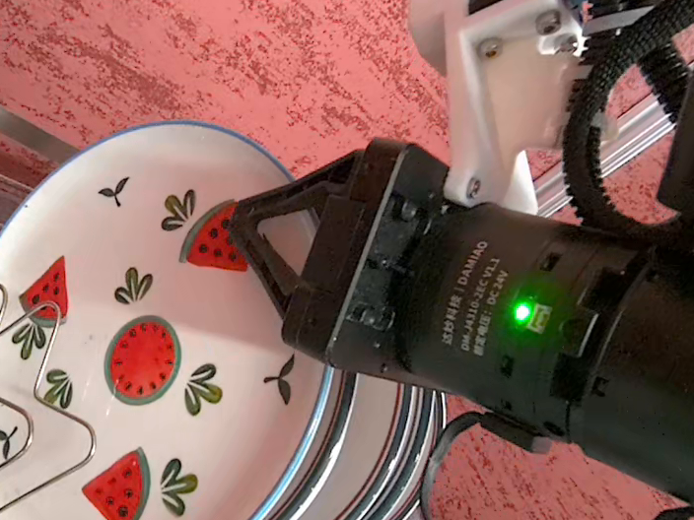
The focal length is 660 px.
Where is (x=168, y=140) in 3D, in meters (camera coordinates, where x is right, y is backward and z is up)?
(-0.088, -0.317, 0.054)

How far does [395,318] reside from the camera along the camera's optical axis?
219 millimetres

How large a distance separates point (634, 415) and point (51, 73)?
16.49 inches

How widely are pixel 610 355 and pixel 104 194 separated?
0.770 ft

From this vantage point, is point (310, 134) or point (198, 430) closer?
point (198, 430)

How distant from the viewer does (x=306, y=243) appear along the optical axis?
27.3cm

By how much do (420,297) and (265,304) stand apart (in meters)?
0.101

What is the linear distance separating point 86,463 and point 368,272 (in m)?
0.165

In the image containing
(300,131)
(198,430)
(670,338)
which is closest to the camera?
(670,338)

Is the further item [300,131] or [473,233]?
[300,131]

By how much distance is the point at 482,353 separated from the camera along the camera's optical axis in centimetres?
20.1

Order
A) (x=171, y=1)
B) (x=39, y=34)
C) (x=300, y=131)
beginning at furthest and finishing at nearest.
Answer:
(x=300, y=131)
(x=171, y=1)
(x=39, y=34)

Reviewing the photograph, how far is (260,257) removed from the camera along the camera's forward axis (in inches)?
10.63

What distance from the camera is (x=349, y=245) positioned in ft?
0.676

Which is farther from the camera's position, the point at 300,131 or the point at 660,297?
the point at 300,131

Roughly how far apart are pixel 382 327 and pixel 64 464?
16.7 centimetres

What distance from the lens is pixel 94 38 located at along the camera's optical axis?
449mm

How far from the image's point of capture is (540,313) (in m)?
0.195

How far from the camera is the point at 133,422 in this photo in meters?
0.288

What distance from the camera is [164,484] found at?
0.272 m

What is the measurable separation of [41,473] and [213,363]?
9.5cm

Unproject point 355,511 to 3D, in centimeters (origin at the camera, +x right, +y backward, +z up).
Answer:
(0.2, -32.2, -11.3)

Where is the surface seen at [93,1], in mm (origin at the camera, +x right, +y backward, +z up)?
(-170, -430, 162)
